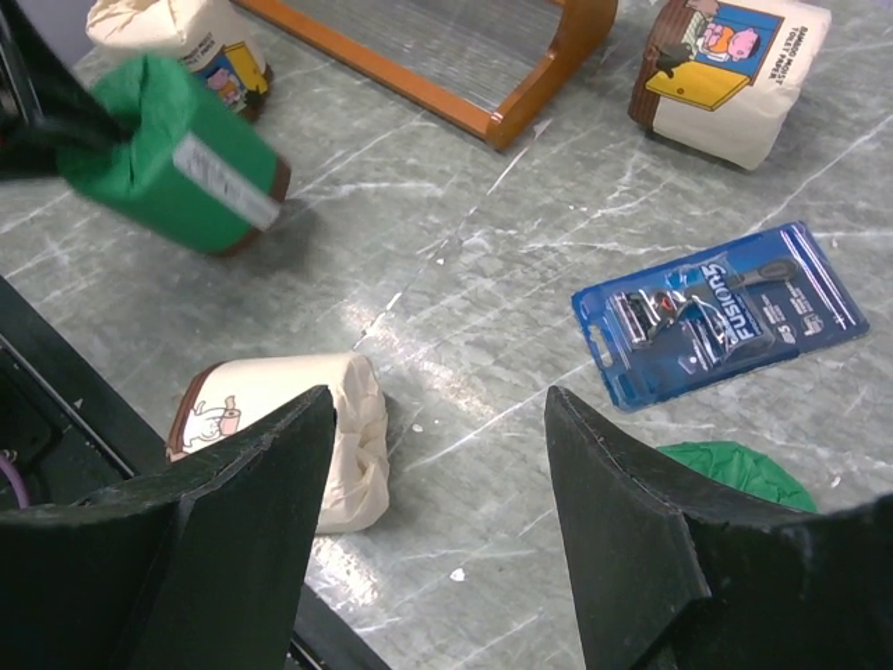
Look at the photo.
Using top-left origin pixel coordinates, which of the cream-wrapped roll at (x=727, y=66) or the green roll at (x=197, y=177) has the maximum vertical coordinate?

The green roll

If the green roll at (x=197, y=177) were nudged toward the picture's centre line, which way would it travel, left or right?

Right

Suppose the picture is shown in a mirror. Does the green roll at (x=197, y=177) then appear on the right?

Yes

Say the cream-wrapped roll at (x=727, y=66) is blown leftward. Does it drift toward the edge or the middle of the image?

The middle

